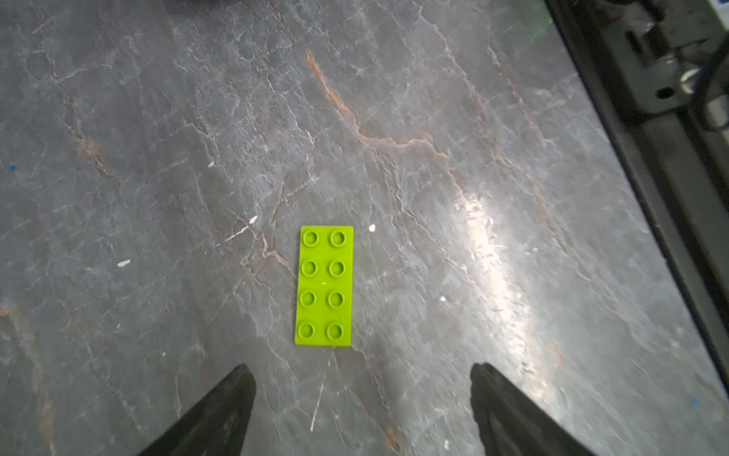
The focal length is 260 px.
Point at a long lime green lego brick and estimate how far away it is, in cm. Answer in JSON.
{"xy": [327, 243], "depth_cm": 15.1}
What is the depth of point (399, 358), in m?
0.148
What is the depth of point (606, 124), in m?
0.161
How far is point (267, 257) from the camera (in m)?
0.162
